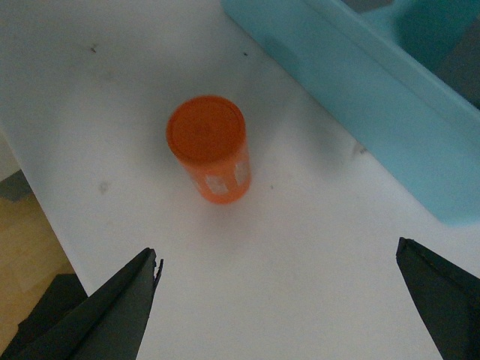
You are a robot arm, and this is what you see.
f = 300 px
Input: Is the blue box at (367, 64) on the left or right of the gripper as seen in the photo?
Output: For the blue box at (367, 64), it's right.
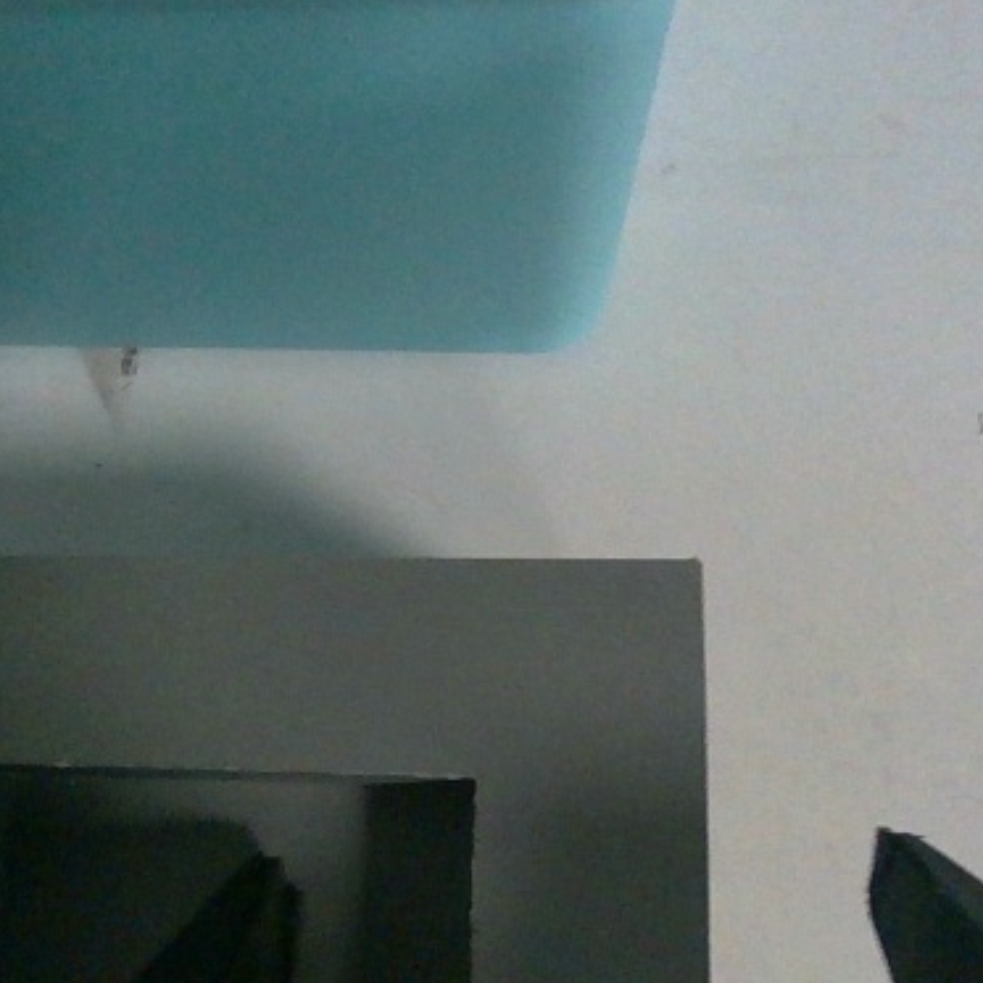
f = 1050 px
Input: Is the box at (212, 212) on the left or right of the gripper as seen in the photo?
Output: For the box at (212, 212), it's left.
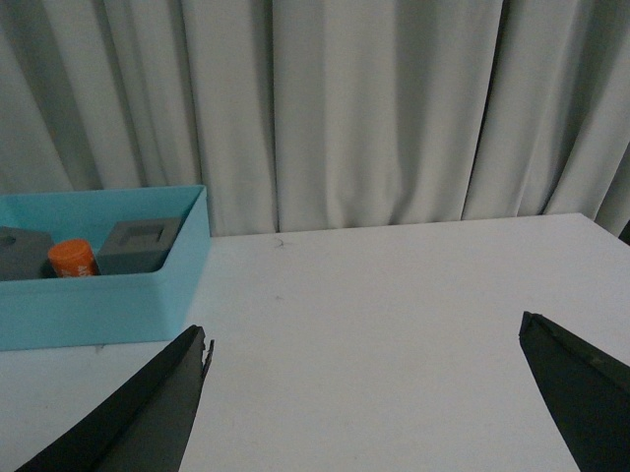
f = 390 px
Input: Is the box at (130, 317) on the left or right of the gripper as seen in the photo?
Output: For the box at (130, 317), it's left.
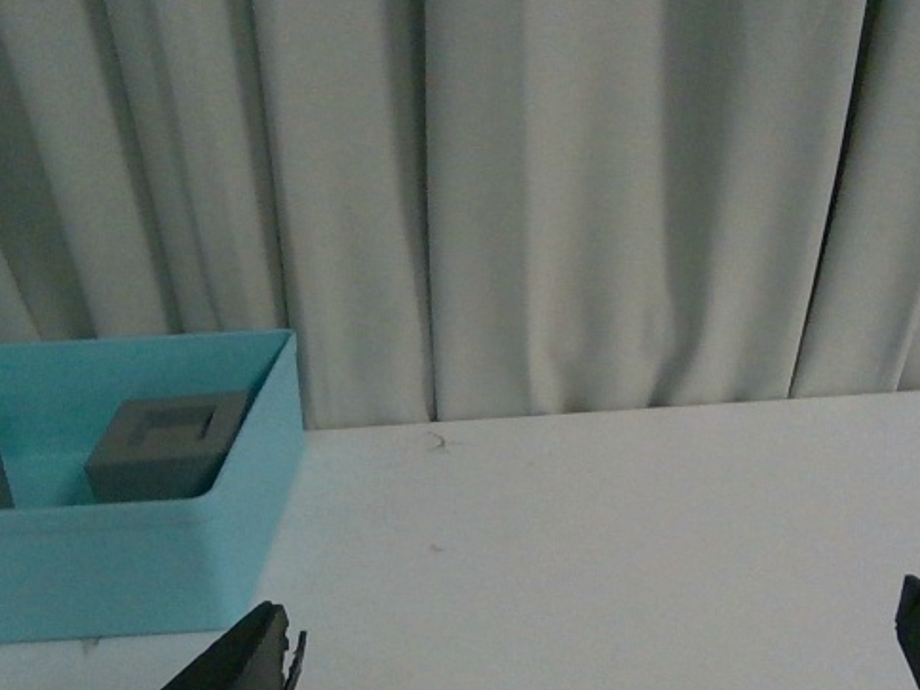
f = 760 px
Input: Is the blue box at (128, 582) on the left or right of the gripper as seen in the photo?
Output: For the blue box at (128, 582), it's left.
